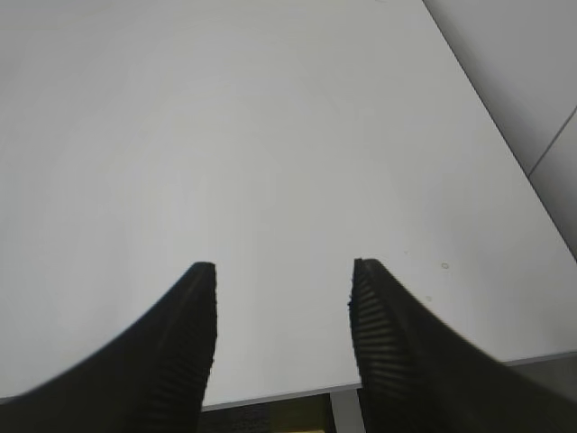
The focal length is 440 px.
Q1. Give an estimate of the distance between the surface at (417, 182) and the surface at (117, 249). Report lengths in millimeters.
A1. about 285 mm

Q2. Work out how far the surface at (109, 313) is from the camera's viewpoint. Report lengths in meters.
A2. about 0.351 m

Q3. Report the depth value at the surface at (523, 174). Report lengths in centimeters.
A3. about 44.2 cm

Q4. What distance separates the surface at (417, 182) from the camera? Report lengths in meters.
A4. about 0.434 m

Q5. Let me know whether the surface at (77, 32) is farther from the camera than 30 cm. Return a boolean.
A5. true

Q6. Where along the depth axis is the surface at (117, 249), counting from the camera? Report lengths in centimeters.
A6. about 38.4 cm

